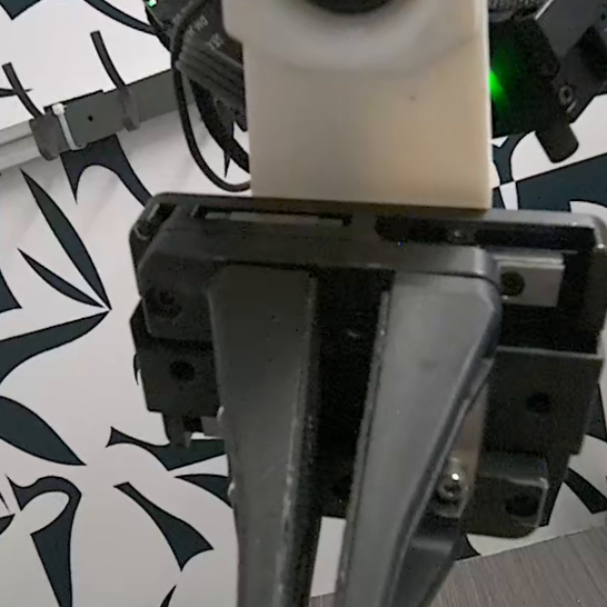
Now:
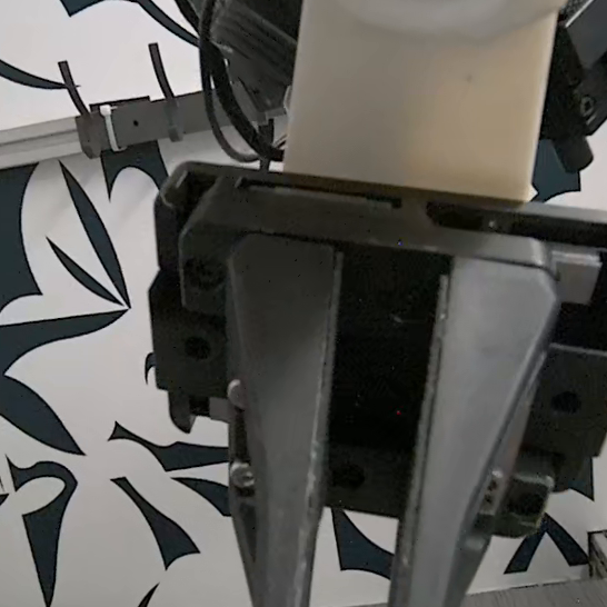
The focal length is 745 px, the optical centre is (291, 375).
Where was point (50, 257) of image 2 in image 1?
[24, 268]
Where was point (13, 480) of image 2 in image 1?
[17, 500]
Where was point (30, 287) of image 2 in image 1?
[8, 301]
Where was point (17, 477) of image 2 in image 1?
[20, 496]
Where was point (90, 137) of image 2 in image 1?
[47, 139]
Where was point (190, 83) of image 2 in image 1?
[141, 71]
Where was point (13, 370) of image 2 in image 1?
[2, 388]
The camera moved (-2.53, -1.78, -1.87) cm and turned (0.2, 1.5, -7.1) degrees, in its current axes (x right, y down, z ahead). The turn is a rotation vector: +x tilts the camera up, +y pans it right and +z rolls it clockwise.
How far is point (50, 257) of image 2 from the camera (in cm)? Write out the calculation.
In image 1: (24, 268)
Lens distortion: small, but non-square pixels can throw off triangulation
Depth ≈ 70.8 cm
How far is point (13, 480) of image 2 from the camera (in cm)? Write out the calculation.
In image 1: (17, 500)
Lens distortion: small, but non-square pixels can throw off triangulation
Depth ≈ 77.8 cm
